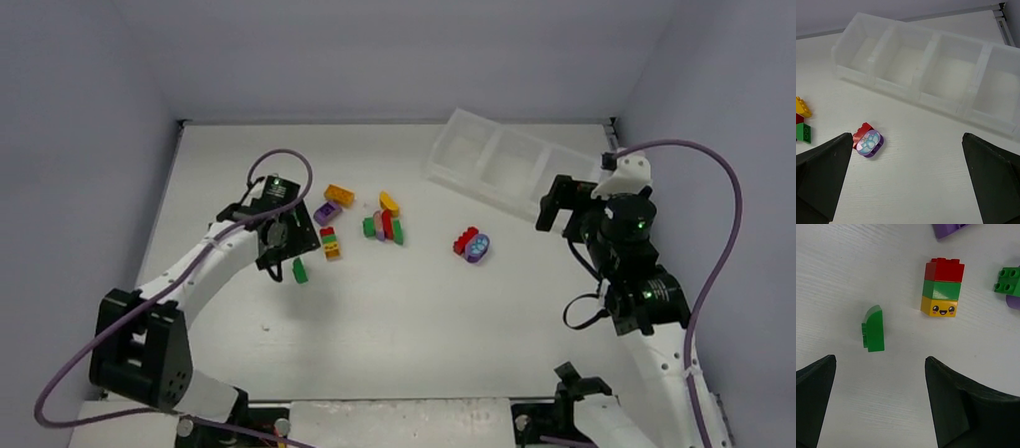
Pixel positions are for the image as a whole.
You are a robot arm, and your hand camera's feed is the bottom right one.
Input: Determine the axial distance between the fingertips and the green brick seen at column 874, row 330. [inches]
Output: 2.0 inches
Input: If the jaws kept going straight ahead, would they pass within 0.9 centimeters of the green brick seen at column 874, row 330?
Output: No
